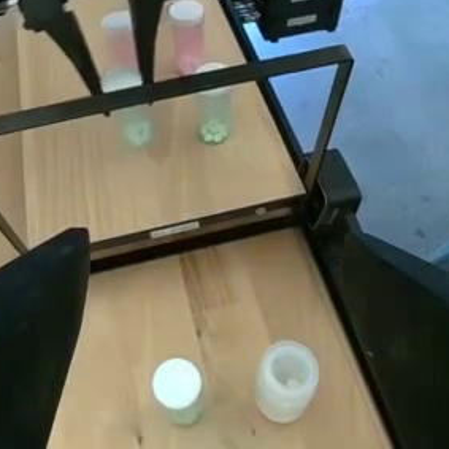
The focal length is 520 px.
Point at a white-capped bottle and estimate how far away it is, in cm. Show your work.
Position in the image: (178, 386)
Endpoints: (153, 391), (203, 391)
Size in the image = 203 - 153 = 50 px
True size ~ 2.7 cm
Distance = focal length * true size / size in the image = 520 * 2.7 / 50 = 28.1 cm
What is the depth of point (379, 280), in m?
0.09
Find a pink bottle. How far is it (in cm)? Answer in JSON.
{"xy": [188, 29], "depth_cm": 40.2}
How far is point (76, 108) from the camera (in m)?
0.24
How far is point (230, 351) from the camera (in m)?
0.35
